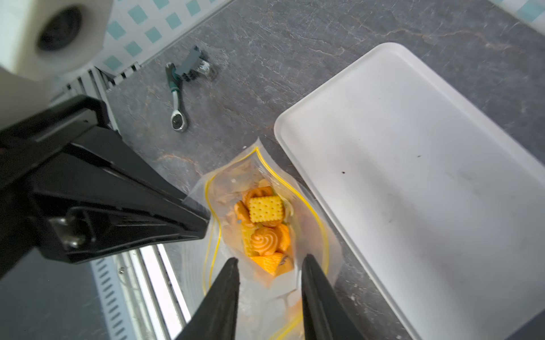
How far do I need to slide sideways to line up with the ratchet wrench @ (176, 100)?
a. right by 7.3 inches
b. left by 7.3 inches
b
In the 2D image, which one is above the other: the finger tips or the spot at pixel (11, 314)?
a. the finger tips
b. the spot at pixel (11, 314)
a
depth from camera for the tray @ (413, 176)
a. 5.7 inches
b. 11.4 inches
b
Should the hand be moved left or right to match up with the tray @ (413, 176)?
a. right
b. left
a
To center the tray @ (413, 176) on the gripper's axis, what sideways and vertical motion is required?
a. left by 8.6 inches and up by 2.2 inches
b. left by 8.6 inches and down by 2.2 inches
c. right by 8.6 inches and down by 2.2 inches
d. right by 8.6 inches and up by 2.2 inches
c
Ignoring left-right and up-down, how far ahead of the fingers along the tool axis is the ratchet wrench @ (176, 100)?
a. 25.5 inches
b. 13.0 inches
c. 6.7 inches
b
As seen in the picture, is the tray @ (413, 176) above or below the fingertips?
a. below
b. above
b
